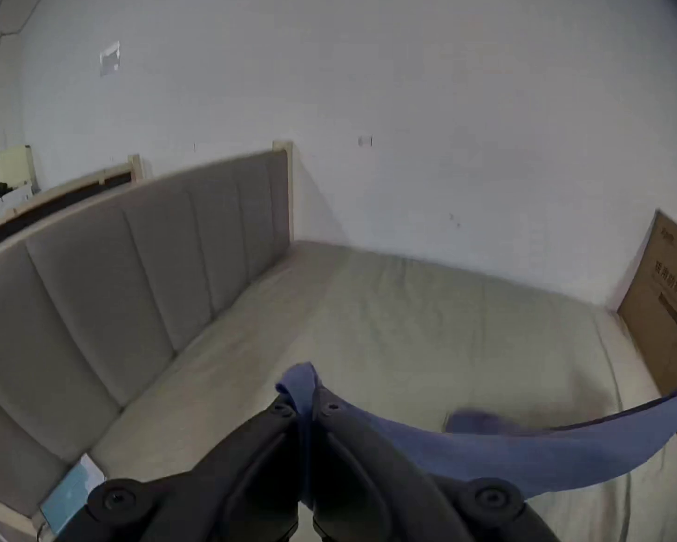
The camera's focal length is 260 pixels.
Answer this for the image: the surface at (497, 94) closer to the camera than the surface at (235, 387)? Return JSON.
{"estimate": false}
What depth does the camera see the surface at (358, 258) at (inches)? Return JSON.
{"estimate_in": 35.8}
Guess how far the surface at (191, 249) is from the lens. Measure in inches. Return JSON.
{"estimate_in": 18.4}
